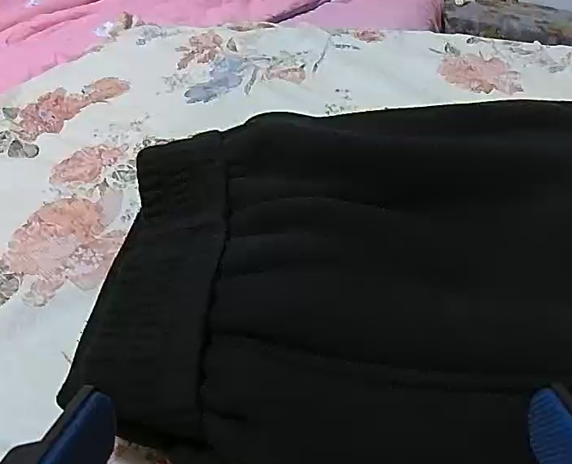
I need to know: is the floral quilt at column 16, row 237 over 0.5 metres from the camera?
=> no
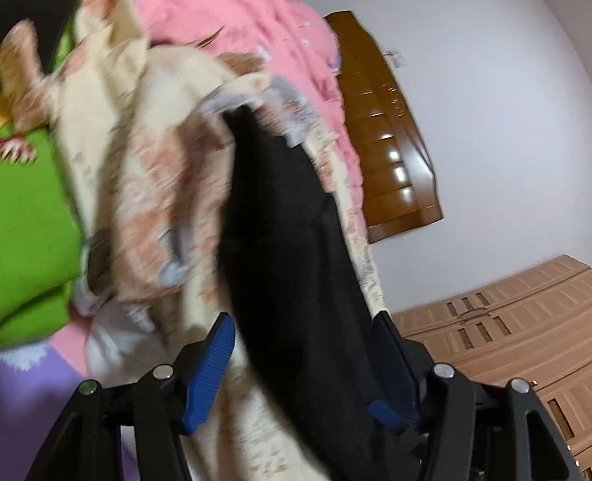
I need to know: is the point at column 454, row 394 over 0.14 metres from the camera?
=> no
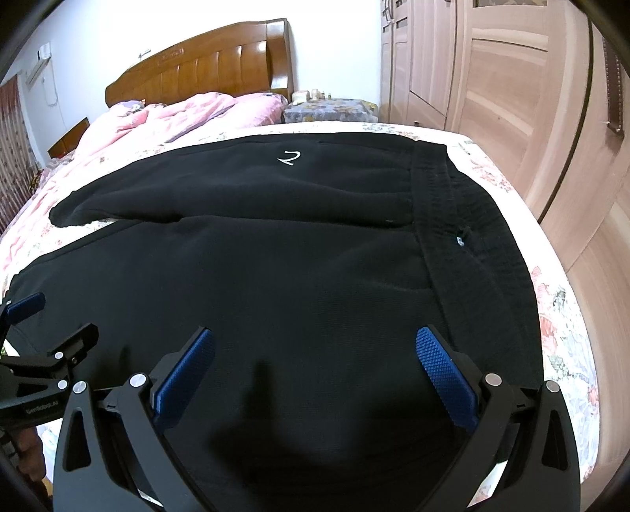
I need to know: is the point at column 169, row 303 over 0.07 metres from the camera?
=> yes
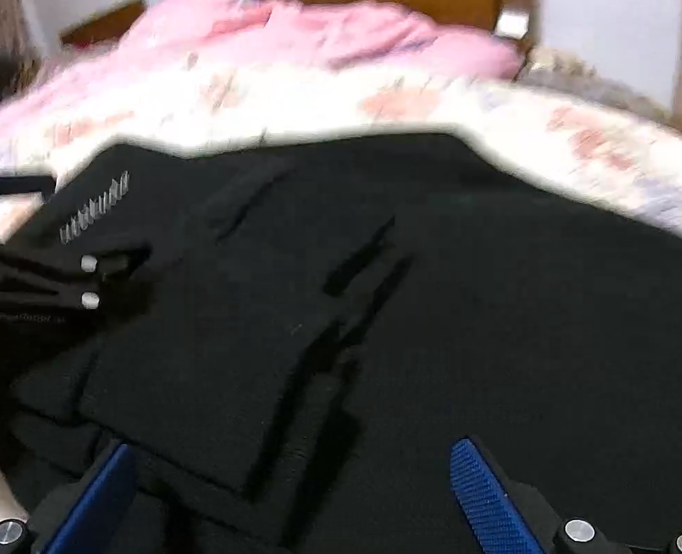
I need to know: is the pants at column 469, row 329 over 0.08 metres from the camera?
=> yes
